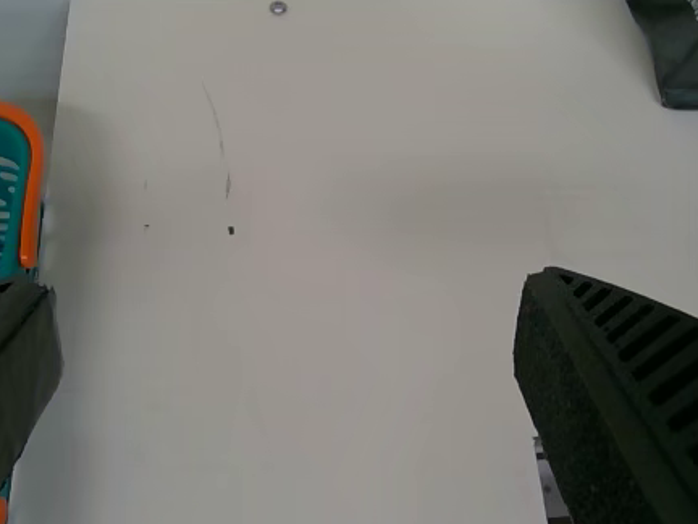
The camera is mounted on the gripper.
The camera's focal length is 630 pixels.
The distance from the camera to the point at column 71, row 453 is 368 mm.
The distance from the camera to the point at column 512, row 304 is 440 mm.
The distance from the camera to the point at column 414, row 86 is 503 mm.
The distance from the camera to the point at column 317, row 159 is 465 mm.
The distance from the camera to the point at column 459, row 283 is 441 mm.
